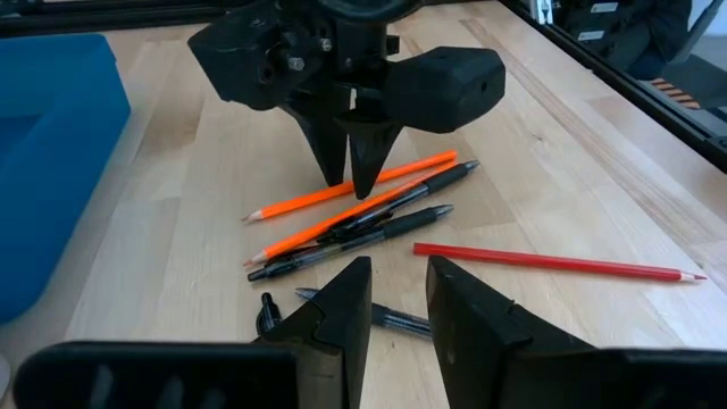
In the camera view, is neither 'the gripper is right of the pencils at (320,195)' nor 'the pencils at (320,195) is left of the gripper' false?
yes
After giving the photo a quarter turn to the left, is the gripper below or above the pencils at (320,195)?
above
